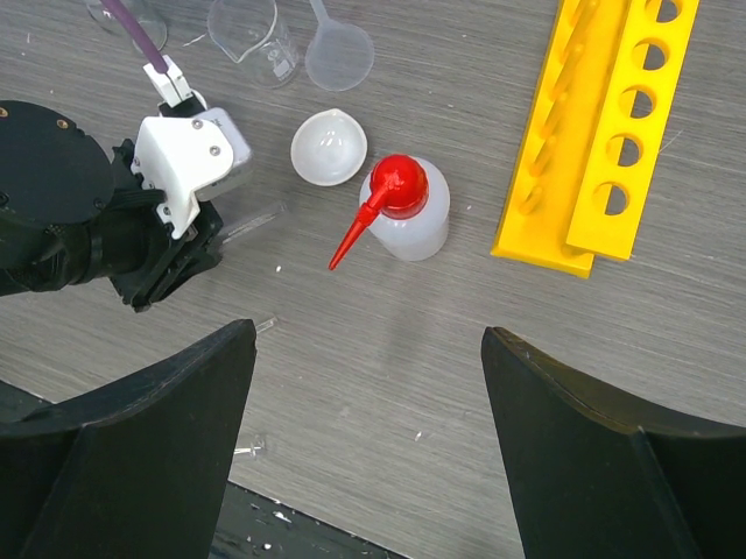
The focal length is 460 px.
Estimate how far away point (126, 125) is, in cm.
44.0
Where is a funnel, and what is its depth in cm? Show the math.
Location: (338, 52)
Edges: (309, 44), (374, 49)
Size in the image = sqrt((374 - 309)^2 + (49 - 44)^2) = 65 px
Real size: about 6.1 cm
Depth = focal length * real size / size in the image = 460 * 6.1 / 65 = 43.2 cm
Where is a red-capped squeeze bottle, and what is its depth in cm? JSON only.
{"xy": [402, 210], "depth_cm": 25.9}
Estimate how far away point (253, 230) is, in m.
0.411
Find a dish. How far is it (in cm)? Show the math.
Location: (329, 148)
Edges: (301, 176), (357, 121)
Size in the image = sqrt((357 - 301)^2 + (176 - 121)^2) = 78 px
Real size: about 6.5 cm
Depth = focal length * real size / size in the image = 460 * 6.5 / 78 = 38.3 cm
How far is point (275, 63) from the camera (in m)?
0.383
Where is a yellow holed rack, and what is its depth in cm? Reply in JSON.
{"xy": [600, 128], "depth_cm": 28.6}
